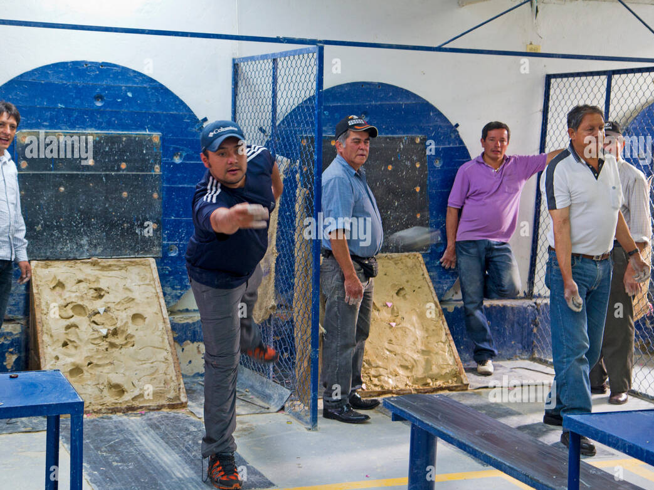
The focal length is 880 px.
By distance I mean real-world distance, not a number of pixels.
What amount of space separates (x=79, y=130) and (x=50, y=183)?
49cm

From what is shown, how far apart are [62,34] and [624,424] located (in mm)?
5502

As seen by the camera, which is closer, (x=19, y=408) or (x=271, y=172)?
(x=19, y=408)

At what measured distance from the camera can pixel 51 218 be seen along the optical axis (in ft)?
23.4

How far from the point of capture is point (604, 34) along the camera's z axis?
895cm

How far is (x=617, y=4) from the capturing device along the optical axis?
8.98 m

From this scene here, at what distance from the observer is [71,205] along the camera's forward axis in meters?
7.21

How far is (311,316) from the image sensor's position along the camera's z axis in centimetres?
649

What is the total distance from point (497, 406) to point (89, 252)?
3.57m

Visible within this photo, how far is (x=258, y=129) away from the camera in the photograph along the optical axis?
296 inches

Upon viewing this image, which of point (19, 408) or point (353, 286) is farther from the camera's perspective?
point (353, 286)

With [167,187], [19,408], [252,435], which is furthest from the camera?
[167,187]

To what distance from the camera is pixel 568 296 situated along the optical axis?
5.54m

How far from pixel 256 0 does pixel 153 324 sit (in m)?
2.92

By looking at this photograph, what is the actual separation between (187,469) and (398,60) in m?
4.43

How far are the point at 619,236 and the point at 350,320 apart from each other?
1992mm

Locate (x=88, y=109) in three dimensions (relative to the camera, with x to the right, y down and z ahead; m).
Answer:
(-1.95, -1.11, 7.25)

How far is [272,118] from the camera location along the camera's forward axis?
733cm

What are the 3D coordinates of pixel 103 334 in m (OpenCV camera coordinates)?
(-1.76, 0.71, 6.96)

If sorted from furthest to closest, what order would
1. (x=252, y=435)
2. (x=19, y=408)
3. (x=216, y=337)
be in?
(x=252, y=435)
(x=216, y=337)
(x=19, y=408)

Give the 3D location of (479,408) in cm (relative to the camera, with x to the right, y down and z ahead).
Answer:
(121, 130, 699)

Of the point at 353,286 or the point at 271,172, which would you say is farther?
the point at 353,286

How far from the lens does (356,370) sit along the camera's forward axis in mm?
7002
